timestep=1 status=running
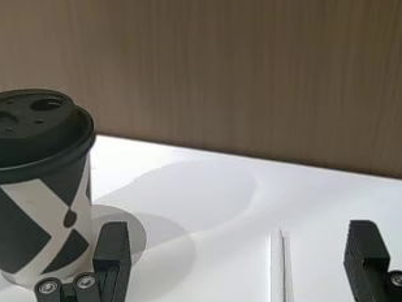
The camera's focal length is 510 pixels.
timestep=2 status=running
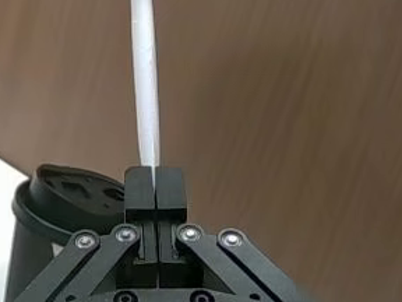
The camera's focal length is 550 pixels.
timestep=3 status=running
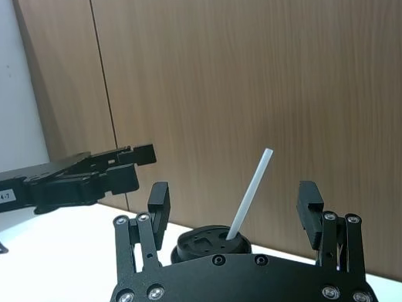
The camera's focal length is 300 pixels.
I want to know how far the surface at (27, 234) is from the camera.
roughly 72 cm
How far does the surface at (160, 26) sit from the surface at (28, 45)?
roughly 64 cm
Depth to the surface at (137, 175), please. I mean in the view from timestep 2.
roughly 17 cm
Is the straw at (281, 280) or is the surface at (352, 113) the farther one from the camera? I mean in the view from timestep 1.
the surface at (352, 113)
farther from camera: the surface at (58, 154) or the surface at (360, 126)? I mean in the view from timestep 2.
the surface at (58, 154)
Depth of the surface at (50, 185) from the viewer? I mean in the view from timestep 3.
roughly 22 cm
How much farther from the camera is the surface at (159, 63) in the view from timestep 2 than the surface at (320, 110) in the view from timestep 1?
11 cm
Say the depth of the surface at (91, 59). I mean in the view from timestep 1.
roughly 46 cm
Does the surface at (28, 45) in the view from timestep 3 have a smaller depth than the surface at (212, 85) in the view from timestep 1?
no
